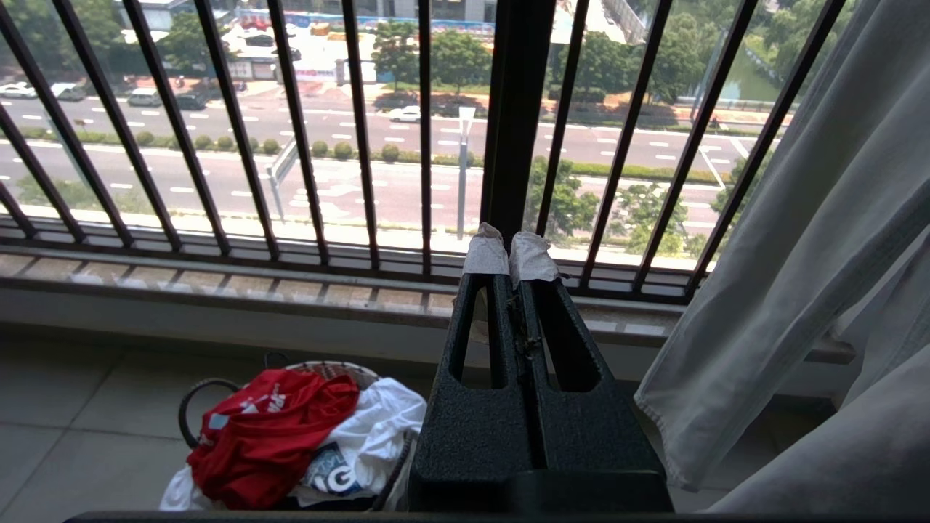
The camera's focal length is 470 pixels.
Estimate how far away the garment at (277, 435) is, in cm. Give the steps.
Actual size: about 17.3 cm
Edge pixels: (228, 397), (309, 461)
Size in pixels = sqrt((309 - 228)^2 + (461 - 397)^2) = 103 px
Distance from the camera = focal length * actual size / size in pixels = 470 * 17.3 / 103 = 78.9 cm
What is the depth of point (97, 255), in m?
1.192
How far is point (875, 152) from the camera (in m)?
0.411
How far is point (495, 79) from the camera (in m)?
0.842
